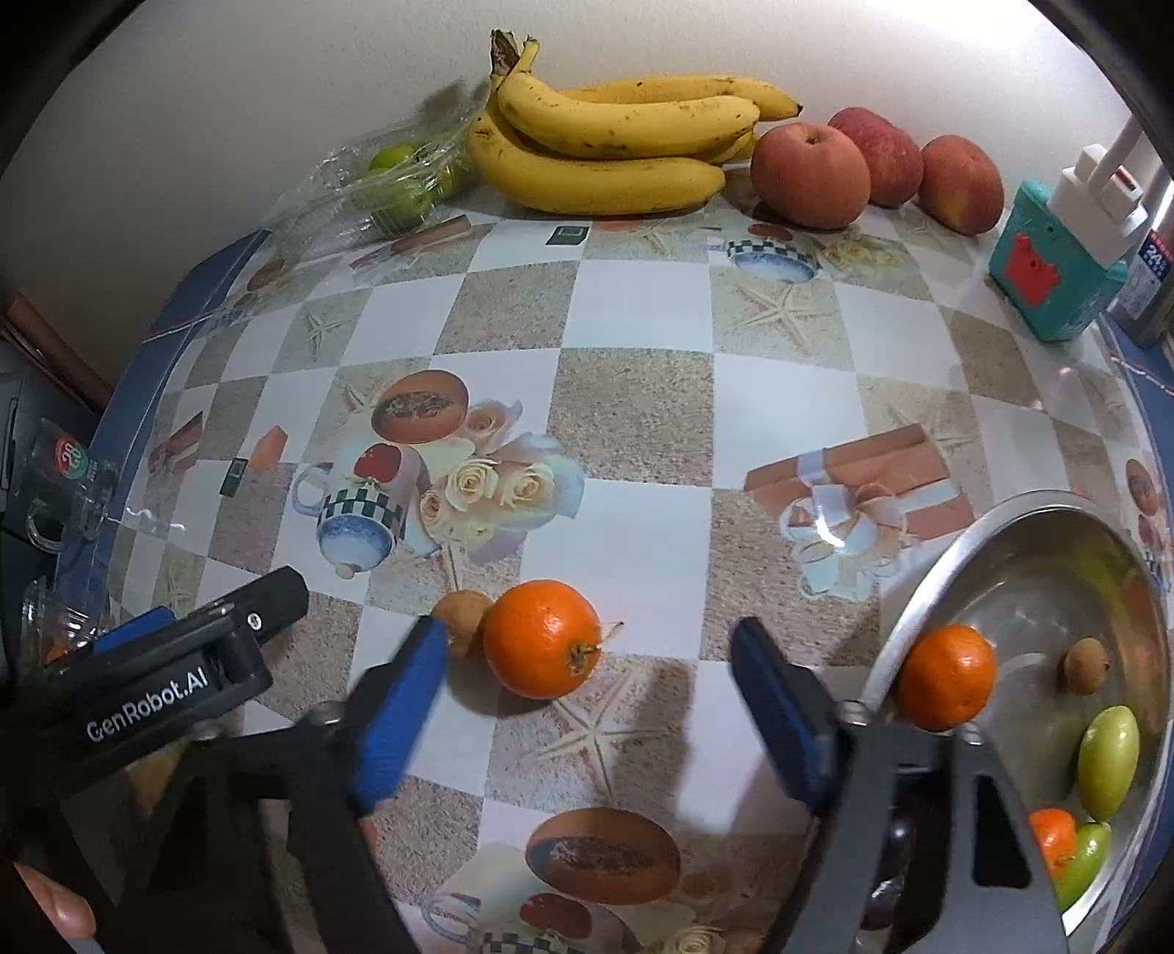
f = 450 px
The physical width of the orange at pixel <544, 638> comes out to 3.5cm.
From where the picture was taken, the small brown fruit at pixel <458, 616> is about 13.6cm away.
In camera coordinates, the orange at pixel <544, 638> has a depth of 12.0cm.
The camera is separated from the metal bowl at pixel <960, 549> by 10.5cm.
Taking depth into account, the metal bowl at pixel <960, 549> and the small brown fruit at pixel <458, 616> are 16.3cm apart.
